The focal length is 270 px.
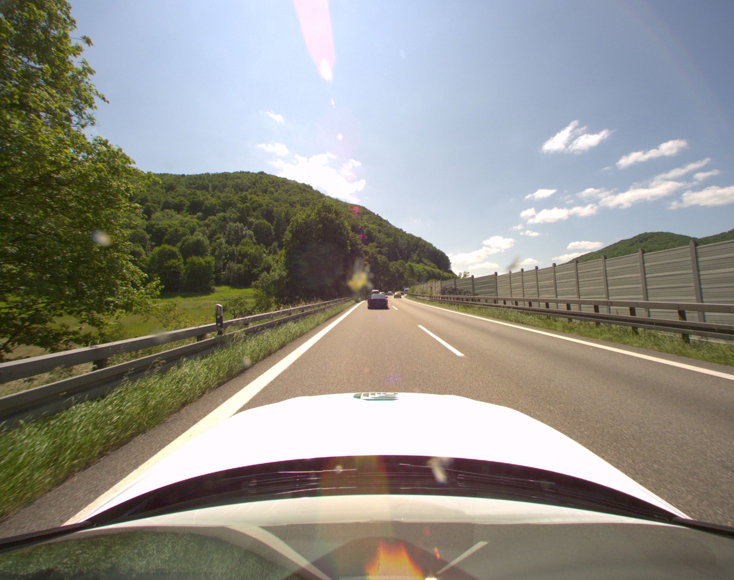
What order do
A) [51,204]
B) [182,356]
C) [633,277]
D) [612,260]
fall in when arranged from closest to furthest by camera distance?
[182,356]
[51,204]
[633,277]
[612,260]

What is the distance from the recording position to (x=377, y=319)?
1529cm

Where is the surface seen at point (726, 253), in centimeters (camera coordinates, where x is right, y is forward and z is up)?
(1234, 956, 120)

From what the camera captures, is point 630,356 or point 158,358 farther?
point 630,356

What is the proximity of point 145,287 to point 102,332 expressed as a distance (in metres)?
2.40

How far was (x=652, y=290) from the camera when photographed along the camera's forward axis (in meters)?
12.2

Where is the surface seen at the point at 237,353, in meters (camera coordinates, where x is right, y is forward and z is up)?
(-2.67, 5.45, -1.27)

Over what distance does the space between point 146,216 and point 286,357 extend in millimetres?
4908

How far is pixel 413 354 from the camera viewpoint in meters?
6.65

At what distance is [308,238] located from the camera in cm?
4171

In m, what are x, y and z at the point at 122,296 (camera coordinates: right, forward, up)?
(-6.81, 7.48, -0.21)

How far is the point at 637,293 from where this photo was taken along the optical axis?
42.1 feet

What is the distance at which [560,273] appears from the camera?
18.0 m

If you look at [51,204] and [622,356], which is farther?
[51,204]

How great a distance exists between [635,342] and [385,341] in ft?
22.1

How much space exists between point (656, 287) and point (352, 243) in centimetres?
4763

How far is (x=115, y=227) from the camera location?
266 inches

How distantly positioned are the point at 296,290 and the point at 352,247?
1858cm

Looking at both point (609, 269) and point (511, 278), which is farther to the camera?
point (511, 278)

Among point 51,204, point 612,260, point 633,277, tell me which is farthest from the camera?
point 612,260

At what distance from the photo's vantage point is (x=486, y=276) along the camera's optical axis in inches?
1139

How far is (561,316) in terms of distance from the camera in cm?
1090

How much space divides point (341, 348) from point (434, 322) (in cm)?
738
